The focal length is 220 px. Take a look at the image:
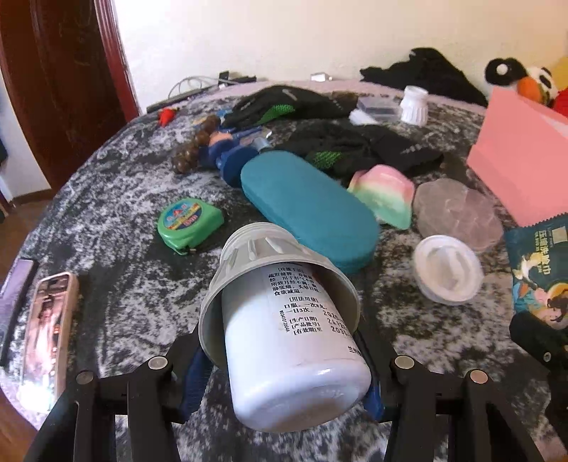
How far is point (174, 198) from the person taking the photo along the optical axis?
10.29 inches

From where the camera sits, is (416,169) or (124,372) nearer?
(124,372)

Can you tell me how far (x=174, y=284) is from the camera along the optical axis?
18.4 cm

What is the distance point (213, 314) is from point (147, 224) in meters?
0.19

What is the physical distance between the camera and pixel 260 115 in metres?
0.35

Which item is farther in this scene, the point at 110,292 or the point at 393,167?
the point at 393,167

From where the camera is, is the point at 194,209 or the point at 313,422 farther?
the point at 194,209

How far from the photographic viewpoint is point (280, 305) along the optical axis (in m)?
0.07

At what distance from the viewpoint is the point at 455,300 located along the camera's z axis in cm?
13.9

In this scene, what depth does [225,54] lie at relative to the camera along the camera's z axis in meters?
0.58

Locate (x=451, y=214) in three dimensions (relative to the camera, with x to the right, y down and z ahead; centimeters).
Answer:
(17.7, -2.5, 20.3)

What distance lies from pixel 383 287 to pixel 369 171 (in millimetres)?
133

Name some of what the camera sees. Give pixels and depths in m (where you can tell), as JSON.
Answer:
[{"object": "phone", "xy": [48, 320]}, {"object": "white medicine bottle", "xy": [295, 355], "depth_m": 0.059}, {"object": "doll", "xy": [213, 146], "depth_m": 0.256}, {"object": "grey cup", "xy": [258, 248]}, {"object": "white ribbed cap", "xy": [414, 105], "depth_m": 0.311}, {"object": "green tape measure", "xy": [190, 222], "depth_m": 0.206}]

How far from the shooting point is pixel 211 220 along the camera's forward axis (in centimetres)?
21.0

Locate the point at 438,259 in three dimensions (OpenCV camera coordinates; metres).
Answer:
(0.128, 0.017, 0.164)

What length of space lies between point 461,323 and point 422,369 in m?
0.13

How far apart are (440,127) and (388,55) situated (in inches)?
15.51

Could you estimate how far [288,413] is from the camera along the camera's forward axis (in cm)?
6.0
